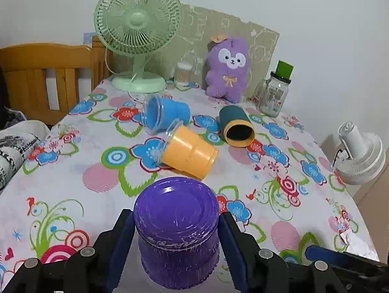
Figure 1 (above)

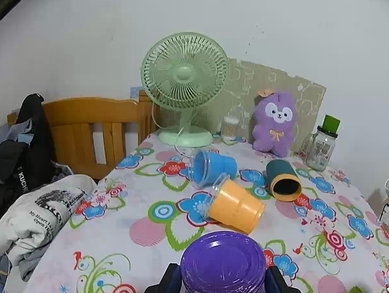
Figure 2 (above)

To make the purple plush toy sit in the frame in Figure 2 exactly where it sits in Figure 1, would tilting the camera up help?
no
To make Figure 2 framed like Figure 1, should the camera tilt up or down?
down
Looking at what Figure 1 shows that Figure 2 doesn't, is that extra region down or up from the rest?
down
